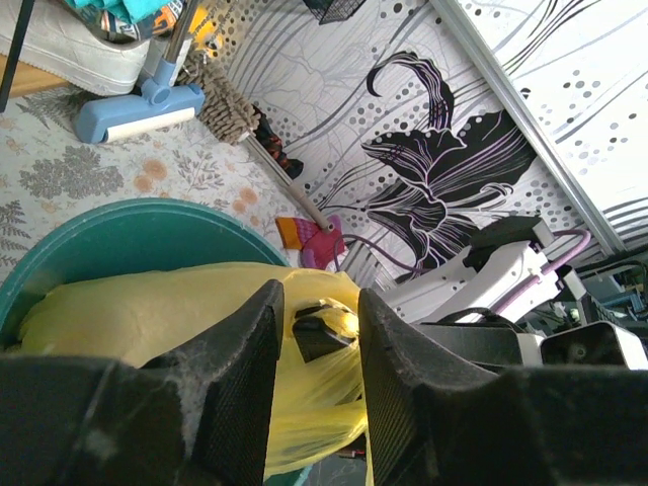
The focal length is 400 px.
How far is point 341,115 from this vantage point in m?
0.850

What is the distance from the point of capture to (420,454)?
6.2 cm

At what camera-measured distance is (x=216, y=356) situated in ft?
0.260

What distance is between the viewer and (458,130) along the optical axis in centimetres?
76.4

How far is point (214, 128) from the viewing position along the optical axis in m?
0.787

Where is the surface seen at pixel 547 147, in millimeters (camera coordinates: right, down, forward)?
(403, -185, 704)

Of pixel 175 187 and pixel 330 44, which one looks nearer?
pixel 175 187

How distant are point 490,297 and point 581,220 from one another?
1.648 feet

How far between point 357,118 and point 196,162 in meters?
0.347

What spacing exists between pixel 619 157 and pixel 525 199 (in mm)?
162

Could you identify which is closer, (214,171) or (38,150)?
(38,150)

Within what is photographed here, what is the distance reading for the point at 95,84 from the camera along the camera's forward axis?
58.0 centimetres

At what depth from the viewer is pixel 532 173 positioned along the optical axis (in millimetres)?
744

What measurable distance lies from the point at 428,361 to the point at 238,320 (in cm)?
5.0

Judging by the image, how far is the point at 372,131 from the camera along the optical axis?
83.8 cm

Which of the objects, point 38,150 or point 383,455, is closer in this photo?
point 383,455

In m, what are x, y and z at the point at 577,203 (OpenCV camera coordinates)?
(0.476, -0.088, 0.731)

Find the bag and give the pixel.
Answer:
[153,315]
